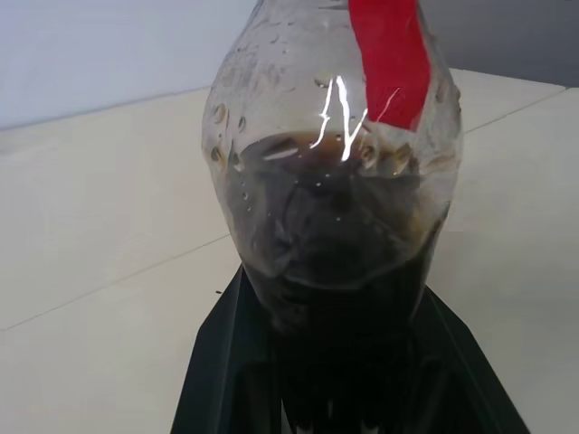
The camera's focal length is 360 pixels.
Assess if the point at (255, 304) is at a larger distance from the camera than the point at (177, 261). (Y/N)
N

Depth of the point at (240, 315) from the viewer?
6.6 cm

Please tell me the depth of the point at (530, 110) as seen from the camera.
38.4 cm

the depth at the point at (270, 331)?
6.4 cm

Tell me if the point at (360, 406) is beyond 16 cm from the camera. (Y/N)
N

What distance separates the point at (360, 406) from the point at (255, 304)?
2.7 cm

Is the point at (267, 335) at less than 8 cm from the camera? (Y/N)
Y

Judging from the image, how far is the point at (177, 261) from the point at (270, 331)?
17.4 cm

